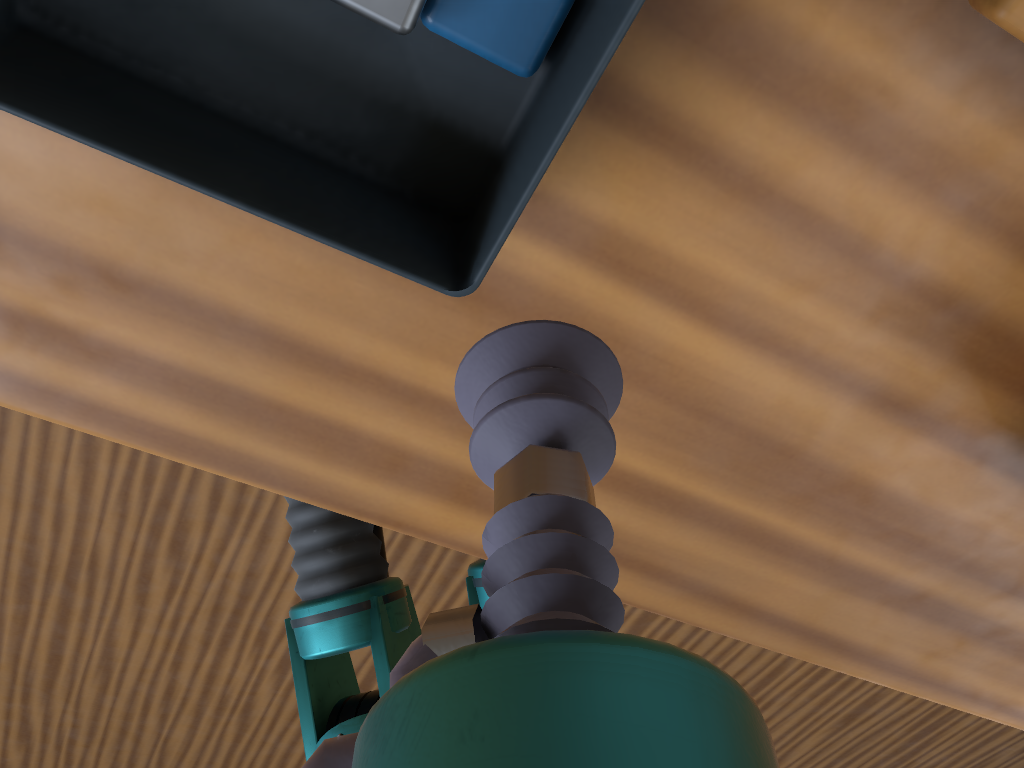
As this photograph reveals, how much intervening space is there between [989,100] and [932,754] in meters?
2.46

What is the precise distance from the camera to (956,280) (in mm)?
339

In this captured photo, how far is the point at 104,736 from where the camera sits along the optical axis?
2170 millimetres

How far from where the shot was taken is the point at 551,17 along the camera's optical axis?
24.8 centimetres

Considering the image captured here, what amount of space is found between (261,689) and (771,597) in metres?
1.84

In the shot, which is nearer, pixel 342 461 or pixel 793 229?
pixel 793 229

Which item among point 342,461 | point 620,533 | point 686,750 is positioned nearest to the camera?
point 686,750

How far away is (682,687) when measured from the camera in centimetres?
6.8

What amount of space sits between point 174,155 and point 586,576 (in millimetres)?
208

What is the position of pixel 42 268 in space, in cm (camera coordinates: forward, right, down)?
(33.2, -18.5, -4.6)

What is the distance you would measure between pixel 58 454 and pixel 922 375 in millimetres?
1532

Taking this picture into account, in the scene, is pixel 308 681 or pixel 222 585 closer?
pixel 308 681

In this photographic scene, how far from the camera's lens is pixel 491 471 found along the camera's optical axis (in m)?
0.12

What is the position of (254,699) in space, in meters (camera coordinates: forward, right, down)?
(2.062, -0.631, 0.773)

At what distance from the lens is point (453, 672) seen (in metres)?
0.07

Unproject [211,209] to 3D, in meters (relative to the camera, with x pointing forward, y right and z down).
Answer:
(0.316, -0.113, -0.066)

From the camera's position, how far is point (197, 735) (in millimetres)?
2171

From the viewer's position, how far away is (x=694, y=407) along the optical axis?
382mm

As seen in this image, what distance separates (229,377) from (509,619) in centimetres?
30.5

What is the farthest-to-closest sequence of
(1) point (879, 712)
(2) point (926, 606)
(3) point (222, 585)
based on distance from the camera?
(1) point (879, 712) > (3) point (222, 585) > (2) point (926, 606)

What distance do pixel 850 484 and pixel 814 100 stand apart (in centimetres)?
20.3

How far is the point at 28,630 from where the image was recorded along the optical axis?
1.87 m

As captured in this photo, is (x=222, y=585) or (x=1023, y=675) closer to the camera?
(x=1023, y=675)
